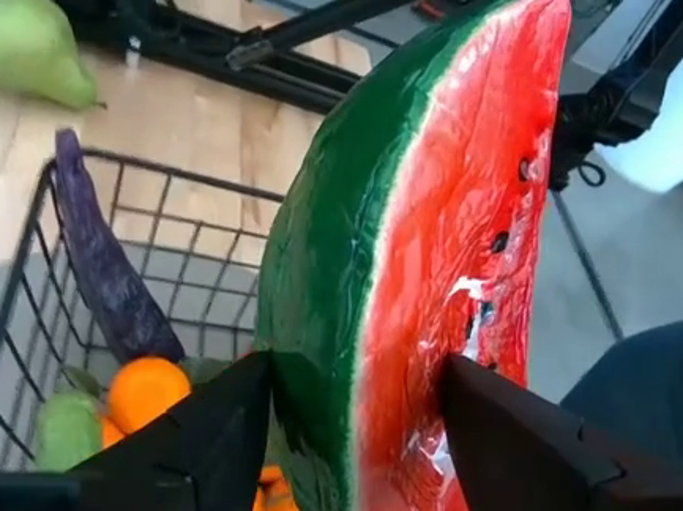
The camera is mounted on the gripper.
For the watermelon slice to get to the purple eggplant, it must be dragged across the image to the left.
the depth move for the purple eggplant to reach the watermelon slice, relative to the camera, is closer
